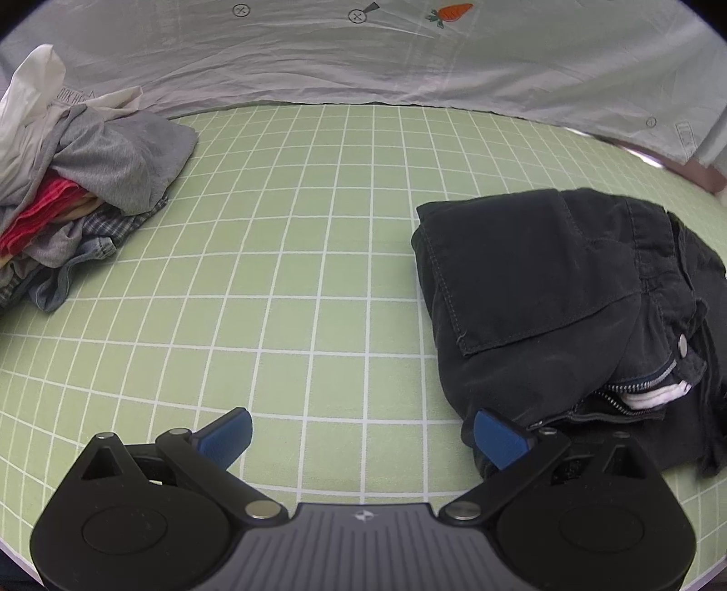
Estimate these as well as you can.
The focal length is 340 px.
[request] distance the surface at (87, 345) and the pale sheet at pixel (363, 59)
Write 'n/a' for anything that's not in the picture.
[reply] roughly 55.1cm
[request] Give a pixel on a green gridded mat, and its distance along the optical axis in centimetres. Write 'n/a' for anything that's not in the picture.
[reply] (295, 272), 27.8cm
